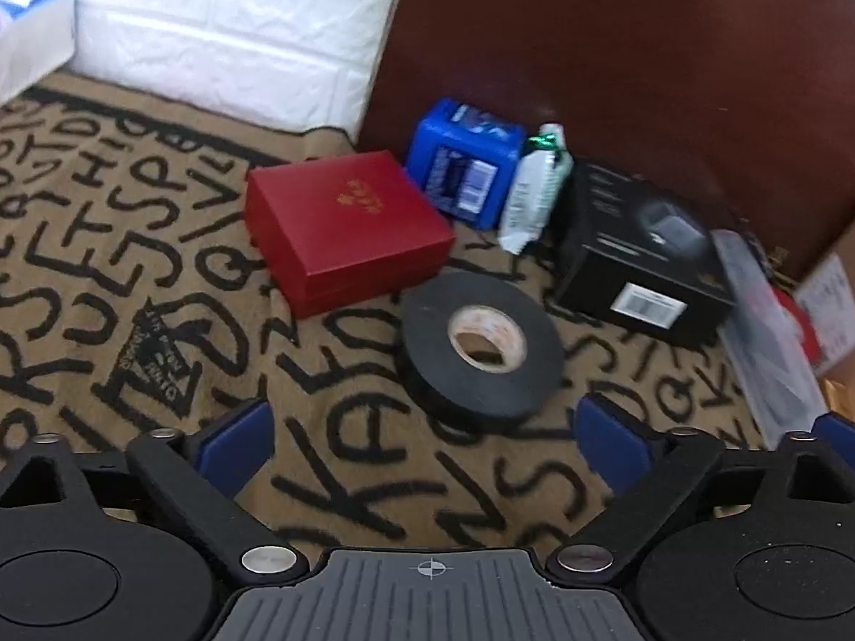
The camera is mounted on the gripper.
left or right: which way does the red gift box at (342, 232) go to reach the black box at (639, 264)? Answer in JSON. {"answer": "right"}
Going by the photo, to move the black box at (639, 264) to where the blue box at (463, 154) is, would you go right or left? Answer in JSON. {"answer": "left"}
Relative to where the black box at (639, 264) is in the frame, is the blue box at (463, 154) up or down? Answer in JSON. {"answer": "up"}
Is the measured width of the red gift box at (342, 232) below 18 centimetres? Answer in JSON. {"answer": true}
